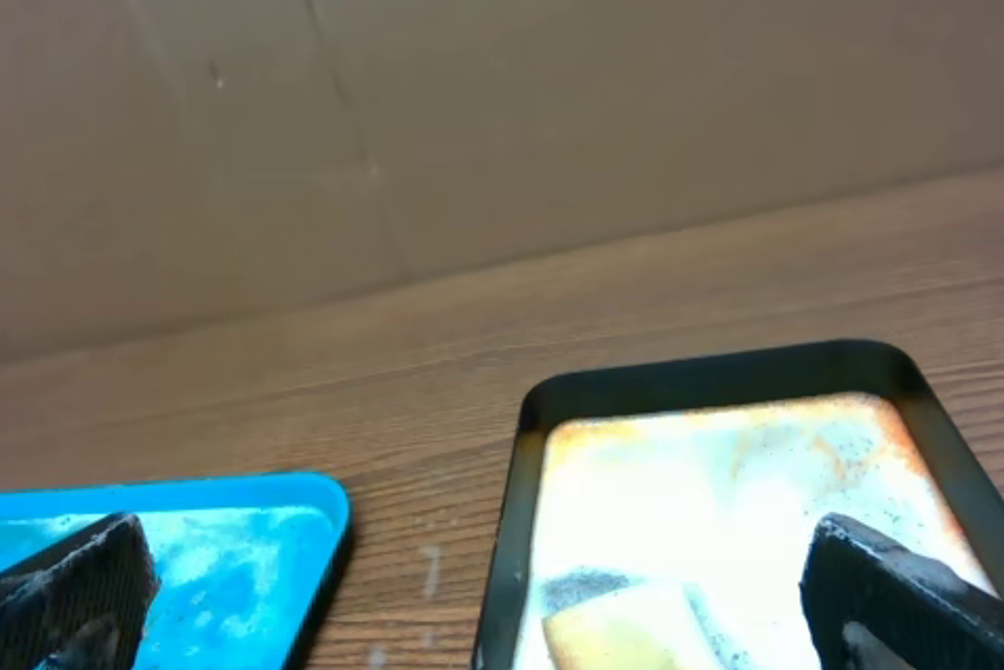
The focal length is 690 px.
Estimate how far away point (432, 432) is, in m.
0.44
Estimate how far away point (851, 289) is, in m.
0.45
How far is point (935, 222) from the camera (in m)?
0.50
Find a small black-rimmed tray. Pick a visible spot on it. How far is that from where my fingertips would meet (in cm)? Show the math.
Where the fingertips would meet: pixel (472, 552), depth: about 9.5 cm
Small black-rimmed tray: pixel (687, 460), depth: about 33.9 cm
Ahead = object depth - fingertip depth = 33.9 - 9.5 = 24.4 cm
Right of the fingertips: about 10.6 cm
Down from the fingertips: about 4.4 cm
Distance = sqrt(ahead^2 + right^2 + down^2) = sqrt(24.4^2 + 10.6^2 + 4.4^2) = 27.0 cm
